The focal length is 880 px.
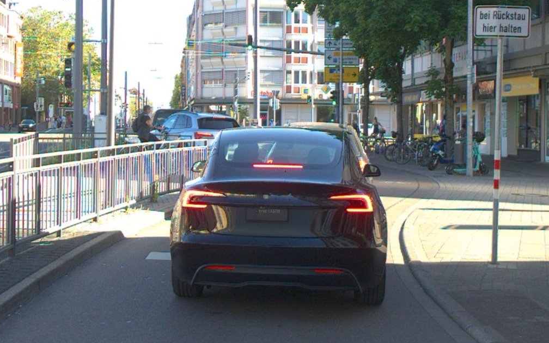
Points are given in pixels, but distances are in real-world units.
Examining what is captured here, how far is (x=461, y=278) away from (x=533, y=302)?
120cm

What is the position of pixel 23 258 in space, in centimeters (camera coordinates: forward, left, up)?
(870, 250, -83)

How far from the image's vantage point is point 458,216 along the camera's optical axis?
14.4 meters

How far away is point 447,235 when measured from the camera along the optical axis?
11.9 metres

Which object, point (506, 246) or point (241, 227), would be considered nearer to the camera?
point (241, 227)

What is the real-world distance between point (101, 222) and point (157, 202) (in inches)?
110

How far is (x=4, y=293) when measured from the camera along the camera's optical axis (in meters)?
6.93

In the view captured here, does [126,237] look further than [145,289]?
Yes

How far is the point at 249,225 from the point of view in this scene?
22.6ft

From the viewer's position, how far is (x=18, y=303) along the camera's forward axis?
22.6 ft

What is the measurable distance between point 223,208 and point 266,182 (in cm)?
40

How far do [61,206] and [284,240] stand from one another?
13.6 feet

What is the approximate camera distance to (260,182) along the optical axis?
22.6 ft

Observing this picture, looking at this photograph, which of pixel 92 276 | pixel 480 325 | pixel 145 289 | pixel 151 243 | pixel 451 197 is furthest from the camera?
pixel 451 197

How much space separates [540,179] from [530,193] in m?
4.82

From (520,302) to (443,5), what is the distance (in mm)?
22742

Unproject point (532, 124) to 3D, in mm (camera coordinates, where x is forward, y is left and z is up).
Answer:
(37136, -10696, 1868)

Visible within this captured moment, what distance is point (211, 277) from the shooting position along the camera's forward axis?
7.00 metres

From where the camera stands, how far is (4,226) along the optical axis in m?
8.33

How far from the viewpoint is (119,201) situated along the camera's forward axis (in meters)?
12.4

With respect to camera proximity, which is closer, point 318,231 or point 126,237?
point 318,231

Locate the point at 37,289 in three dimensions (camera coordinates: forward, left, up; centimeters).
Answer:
(742, 201, -96)

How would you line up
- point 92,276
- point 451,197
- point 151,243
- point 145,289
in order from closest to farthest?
point 145,289
point 92,276
point 151,243
point 451,197
